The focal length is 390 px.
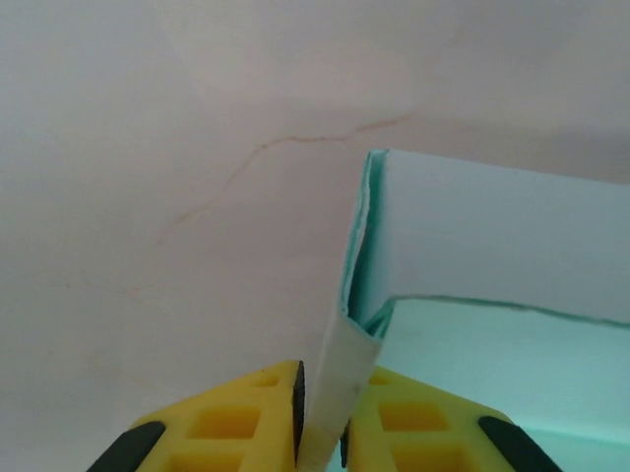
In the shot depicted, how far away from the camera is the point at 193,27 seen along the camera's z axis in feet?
0.648

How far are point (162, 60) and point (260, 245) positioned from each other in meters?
0.110

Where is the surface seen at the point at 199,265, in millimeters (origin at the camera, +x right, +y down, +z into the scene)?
(-50, 13, 165)

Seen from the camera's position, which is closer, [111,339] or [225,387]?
[225,387]

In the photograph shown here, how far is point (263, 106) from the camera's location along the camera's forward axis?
183 mm

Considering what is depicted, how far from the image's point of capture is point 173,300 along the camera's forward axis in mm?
162

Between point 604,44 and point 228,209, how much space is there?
19.3 cm

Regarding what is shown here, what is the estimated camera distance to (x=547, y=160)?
0.554 ft

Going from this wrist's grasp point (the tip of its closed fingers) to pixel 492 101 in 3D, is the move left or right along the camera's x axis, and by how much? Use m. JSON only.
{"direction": "right", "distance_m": 0.080}

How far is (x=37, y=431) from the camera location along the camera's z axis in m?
0.151

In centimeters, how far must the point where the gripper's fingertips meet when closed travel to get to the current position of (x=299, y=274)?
7.1

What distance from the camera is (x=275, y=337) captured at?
15.6 cm

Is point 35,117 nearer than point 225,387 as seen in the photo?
No

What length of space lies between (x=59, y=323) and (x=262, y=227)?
0.310 ft

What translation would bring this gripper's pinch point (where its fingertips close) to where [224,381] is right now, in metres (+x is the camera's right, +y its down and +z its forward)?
(-0.037, 0.023, 0.059)

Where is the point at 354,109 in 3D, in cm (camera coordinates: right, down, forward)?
(1.8, -5.9, 18.0)

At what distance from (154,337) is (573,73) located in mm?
222

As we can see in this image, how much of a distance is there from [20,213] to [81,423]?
0.321ft

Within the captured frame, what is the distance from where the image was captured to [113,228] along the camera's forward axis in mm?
172

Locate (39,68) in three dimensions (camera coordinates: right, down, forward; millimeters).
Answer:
(-141, -86, 196)

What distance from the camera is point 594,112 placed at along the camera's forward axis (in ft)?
0.570

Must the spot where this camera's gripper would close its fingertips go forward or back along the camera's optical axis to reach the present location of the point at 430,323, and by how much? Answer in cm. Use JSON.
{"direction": "forward", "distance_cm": 8.0}

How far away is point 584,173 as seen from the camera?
16.7 cm

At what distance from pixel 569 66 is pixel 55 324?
25.8 centimetres

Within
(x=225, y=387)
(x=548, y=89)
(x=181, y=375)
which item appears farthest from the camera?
(x=548, y=89)

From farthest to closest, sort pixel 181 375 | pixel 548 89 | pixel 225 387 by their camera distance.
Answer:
pixel 548 89 → pixel 181 375 → pixel 225 387

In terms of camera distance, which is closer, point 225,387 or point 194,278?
point 225,387
